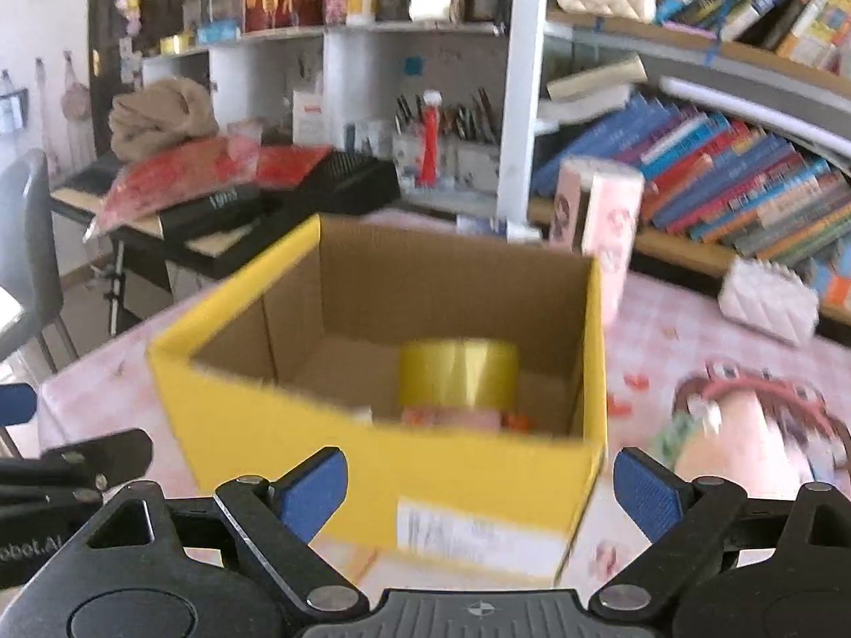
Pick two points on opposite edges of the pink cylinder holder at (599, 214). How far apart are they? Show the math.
True span ≈ 8.1 cm
Edges: (550, 234), (631, 249)
Span in the image = √((631 − 550)² + (249 − 234)²) = 82 px
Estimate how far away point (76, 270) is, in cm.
194.0
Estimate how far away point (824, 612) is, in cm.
4.5
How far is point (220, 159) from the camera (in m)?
0.777
